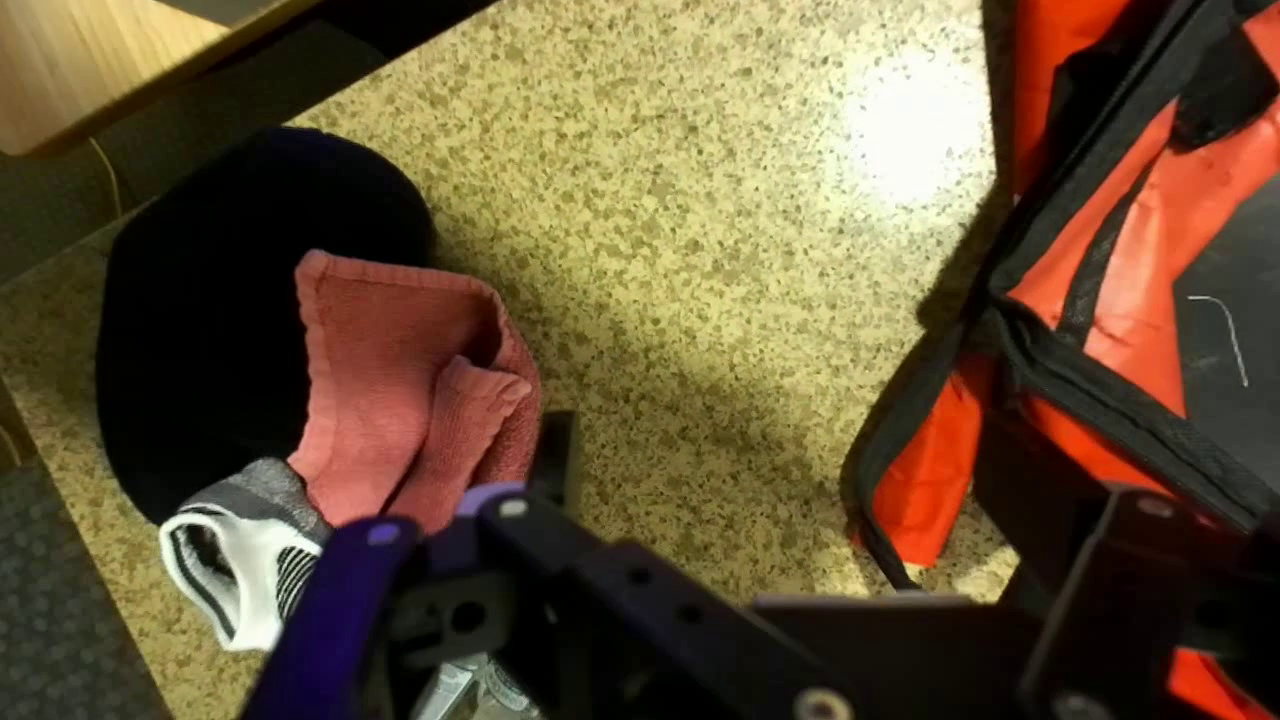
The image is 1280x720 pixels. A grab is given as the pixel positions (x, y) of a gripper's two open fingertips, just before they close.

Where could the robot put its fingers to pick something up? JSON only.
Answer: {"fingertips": [[288, 361], [414, 393]]}

